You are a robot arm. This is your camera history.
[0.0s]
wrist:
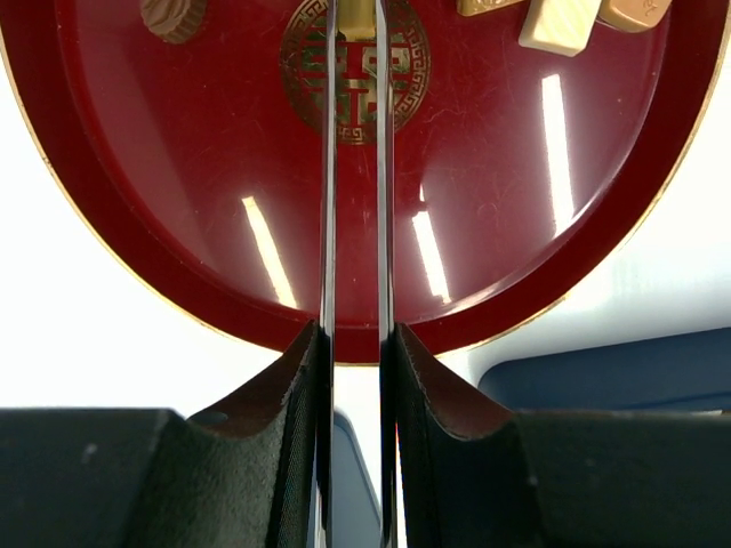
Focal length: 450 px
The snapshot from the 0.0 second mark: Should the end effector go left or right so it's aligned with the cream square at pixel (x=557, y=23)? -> Right.
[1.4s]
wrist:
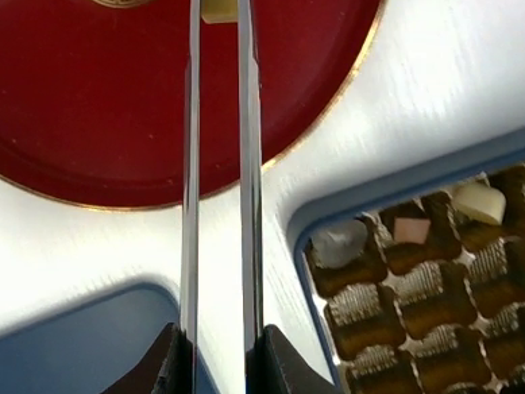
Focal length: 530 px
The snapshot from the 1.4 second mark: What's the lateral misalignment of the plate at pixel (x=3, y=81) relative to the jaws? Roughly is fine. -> 135 millimeters to the left.
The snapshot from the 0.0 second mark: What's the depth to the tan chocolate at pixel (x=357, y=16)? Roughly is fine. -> Around 157 millimeters.
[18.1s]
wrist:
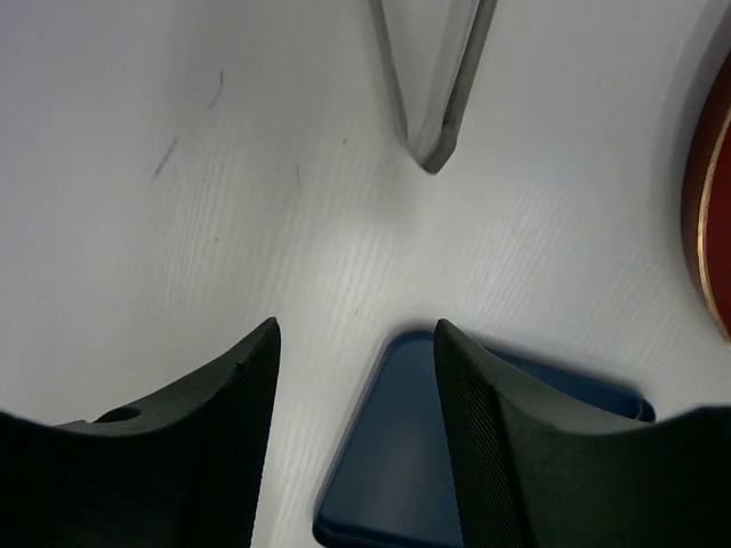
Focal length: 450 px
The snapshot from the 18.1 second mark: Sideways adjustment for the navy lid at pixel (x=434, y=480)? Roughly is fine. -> 51 millimeters to the right.
